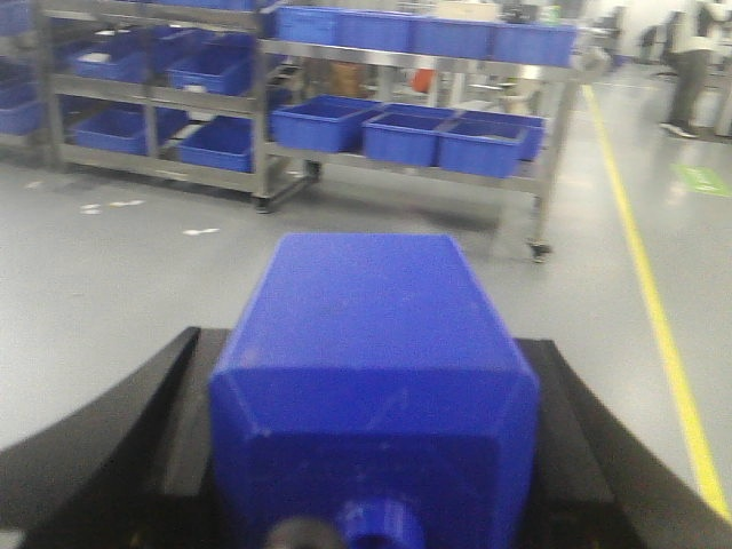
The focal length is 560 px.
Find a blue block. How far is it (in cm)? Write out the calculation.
Position in the image: (374, 388)
Edges: (209, 391), (538, 391)
Apparent size = 538 − 209 = 329 px
Physical size ≈ 4.5 cm
Depth = focal length × physical size ÷ apparent size = 560 × 4.5 ÷ 329 = 7.7 cm
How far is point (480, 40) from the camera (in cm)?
230.4
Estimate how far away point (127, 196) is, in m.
2.92
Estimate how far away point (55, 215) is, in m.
2.63
